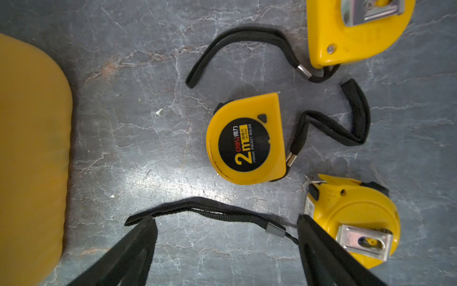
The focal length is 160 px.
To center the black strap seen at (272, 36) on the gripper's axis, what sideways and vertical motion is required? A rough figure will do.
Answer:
It's 3 centimeters to the right and 10 centimeters up in the gripper's frame.
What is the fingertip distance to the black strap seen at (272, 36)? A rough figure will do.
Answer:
Estimated at 13 centimeters.
